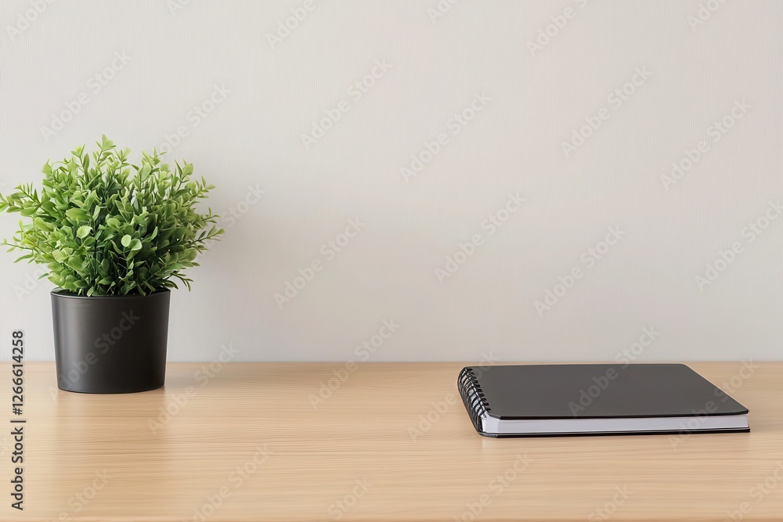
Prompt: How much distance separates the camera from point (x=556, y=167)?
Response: 0.777 metres

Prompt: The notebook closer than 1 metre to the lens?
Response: Yes

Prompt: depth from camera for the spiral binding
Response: 0.632 metres

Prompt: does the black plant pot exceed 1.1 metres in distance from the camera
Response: No

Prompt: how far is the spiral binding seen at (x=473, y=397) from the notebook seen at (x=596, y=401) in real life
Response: 0.081 metres

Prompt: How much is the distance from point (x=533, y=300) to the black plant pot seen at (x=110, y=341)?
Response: 0.340 metres

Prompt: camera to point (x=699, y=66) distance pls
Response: 0.776 metres

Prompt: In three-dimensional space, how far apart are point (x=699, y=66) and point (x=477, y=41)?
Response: 0.184 metres

